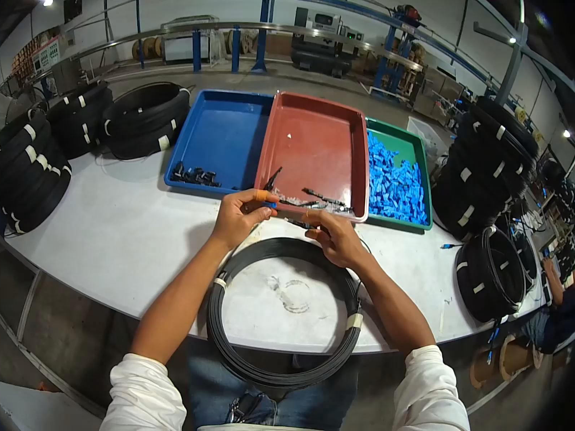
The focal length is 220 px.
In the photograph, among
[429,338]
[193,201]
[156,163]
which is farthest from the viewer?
[156,163]

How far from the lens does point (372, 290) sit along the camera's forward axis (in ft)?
1.185

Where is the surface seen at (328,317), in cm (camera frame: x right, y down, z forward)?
(7.9, 18.4, 36.9)

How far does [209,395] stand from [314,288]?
13.45 inches

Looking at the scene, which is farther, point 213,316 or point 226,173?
point 226,173

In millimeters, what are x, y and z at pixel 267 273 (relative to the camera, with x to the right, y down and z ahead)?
(-37, 109, 408)

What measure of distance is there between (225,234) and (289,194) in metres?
0.233

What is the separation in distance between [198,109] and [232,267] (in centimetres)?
46.2

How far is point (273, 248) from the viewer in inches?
15.88

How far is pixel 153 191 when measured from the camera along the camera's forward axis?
47.3 cm

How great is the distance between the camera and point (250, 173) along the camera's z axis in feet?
1.748

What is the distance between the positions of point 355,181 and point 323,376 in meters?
0.447

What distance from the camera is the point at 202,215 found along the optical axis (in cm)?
46.2

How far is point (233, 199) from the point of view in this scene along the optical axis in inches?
13.64

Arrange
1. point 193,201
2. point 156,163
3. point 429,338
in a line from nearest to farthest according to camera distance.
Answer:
1. point 429,338
2. point 193,201
3. point 156,163

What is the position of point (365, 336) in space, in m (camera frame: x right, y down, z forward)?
(0.151, 0.222, 0.350)

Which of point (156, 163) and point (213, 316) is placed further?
point (156, 163)

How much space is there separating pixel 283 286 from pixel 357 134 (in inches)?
17.78

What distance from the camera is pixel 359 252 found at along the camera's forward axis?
1.189 ft

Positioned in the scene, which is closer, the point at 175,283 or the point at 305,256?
the point at 175,283

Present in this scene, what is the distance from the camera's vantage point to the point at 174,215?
444mm

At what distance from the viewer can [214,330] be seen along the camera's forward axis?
28.5 centimetres

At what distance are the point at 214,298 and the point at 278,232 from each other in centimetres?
20.6
